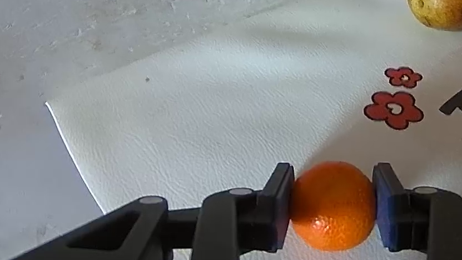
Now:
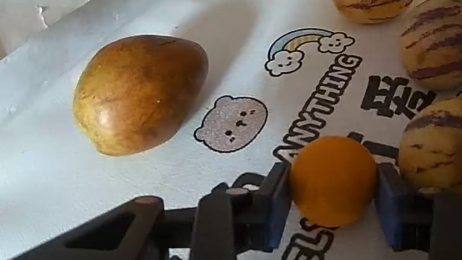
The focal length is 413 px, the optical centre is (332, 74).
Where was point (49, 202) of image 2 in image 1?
[369, 41]
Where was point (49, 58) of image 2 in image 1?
out of view
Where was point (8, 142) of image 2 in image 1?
[321, 3]
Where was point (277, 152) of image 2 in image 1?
out of view
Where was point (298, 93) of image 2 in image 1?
out of view
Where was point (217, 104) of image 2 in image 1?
out of view
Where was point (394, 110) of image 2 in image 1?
out of view
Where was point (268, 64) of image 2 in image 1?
out of view
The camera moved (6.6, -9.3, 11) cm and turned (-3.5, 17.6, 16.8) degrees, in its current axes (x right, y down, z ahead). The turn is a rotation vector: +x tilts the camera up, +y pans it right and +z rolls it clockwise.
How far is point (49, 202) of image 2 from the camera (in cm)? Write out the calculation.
In image 1: (369, 41)
Lens distortion: too large to triangulate
Depth by eye ≈ 15.4 cm
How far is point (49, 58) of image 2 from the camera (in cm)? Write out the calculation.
In image 1: out of view, so can't triangulate
Depth by eye ≈ 21.6 cm
